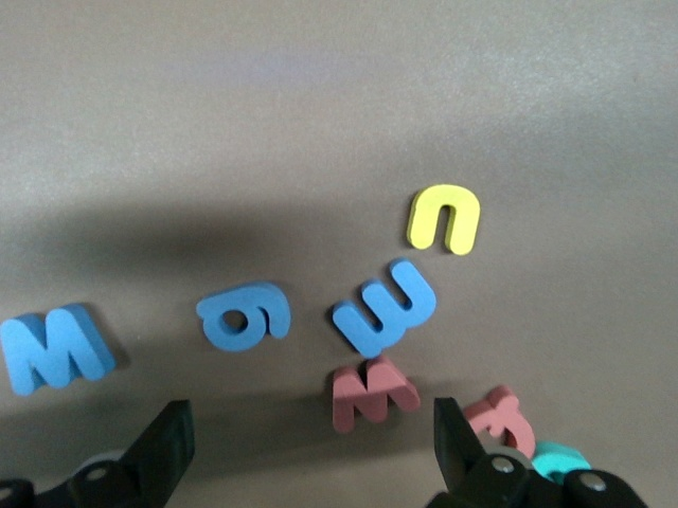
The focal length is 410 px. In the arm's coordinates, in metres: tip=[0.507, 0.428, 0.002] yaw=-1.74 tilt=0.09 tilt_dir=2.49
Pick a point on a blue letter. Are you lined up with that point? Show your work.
Blue letter: at (59, 349)
Spot straight below the gripper: (315, 398)
Gap right in the picture ≈ -0.099 m
Gap up in the picture ≈ 0.025 m
Picture right, in the arm's axes = (cos(yaw), sin(yaw)) = (cos(-1.74), sin(-1.74)) = (-0.168, -0.986)
Picture up, in the arm's axes = (-sin(yaw), cos(yaw)) = (0.986, -0.168)
Move = gap right * picture right + gap up * picture up = -0.099 * (-0.168, -0.986) + 0.025 * (0.986, -0.168) = (0.041, 0.093) m
Goal = tip + move = (0.507, 0.428) + (0.041, 0.093) = (0.548, 0.521) m
Distance to move = sqrt(0.041^2 + 0.093^2) = 0.102 m
Lined up (within 0.02 m)? 0.102 >= 0.02, so no
